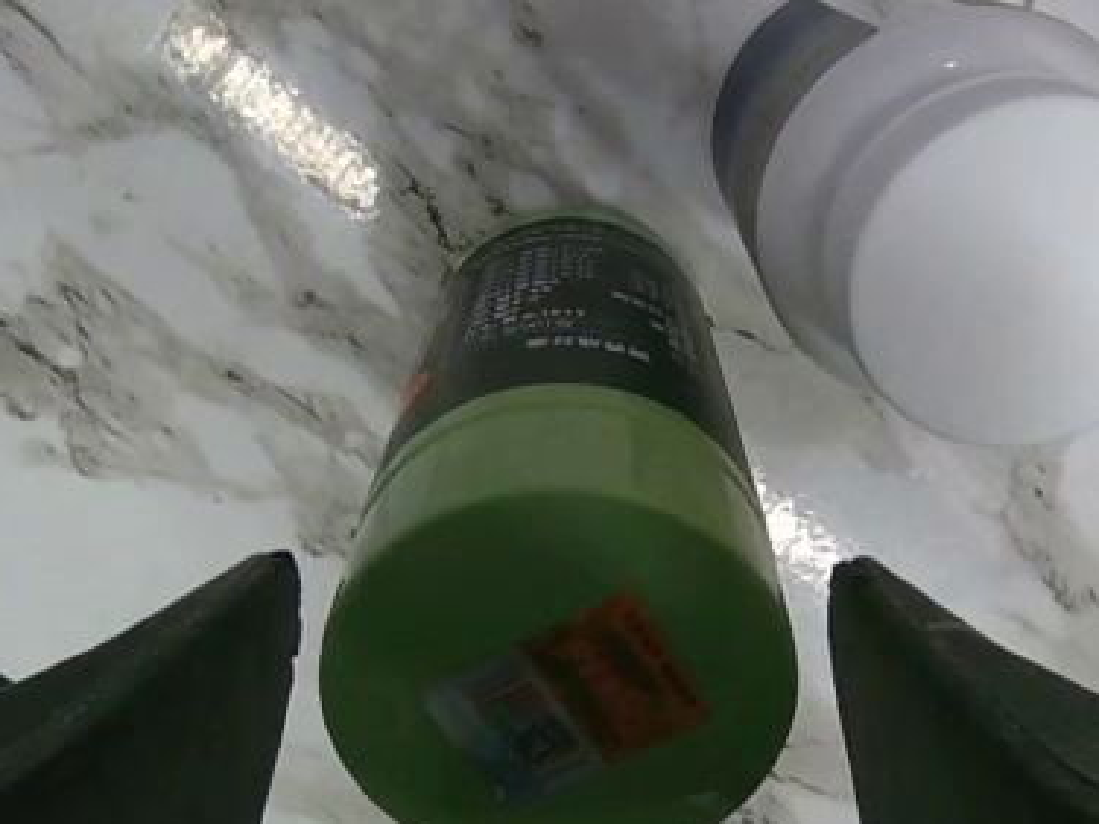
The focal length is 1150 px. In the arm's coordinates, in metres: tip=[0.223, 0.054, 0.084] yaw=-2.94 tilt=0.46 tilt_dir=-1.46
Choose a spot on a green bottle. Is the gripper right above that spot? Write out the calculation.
Green bottle: at (559, 670)
Where the gripper would land: (561, 578)
Offset right in the picture ≈ 0.000 m
Offset up in the picture ≈ 0.009 m, after correcting for the viewing angle (in raw pixels, the point is below the landing spot)
Picture right, in the arm's axes = (cos(yaw), sin(yaw)) = (cos(-2.94), sin(-2.94)) = (-0.980, -0.200)
Picture up, in the arm's axes = (-sin(yaw), cos(yaw)) = (0.200, -0.980)
Move = offset right × picture right + offset up × picture up = 0.000 × (-0.980, -0.200) + 0.009 × (0.200, -0.980) = (0.002, -0.009) m
Target = tip + move = (0.223, 0.054) + (0.002, -0.009) = (0.225, 0.045) m
Distance to move = √(0.002² + (-0.009)²) = 0.009 m
Lined up (within 0.02 m)? 0.009 < 0.02, so yes
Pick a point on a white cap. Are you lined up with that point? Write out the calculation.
White cap: at (1033, 246)
Where the gripper would land: (561, 578)
Offset right in the picture ≈ 0.050 m
Offset up in the picture ≈ 0.048 m
Picture right, in the arm's axes = (cos(yaw), sin(yaw)) = (cos(-2.94), sin(-2.94)) = (-0.980, -0.200)
Picture up, in the arm's axes = (-sin(yaw), cos(yaw)) = (0.200, -0.980)
Move = offset right × picture right + offset up × picture up = 0.050 × (-0.980, -0.200) + 0.048 × (0.200, -0.980) = (-0.039, -0.057) m
Target = tip + move = (0.223, 0.054) + (-0.039, -0.057) = (0.184, -0.003) m
Distance to move = √((-0.039)² + (-0.057)²) = 0.069 m
Lined up (within 0.02 m)? 0.069 ≥ 0.02, so no
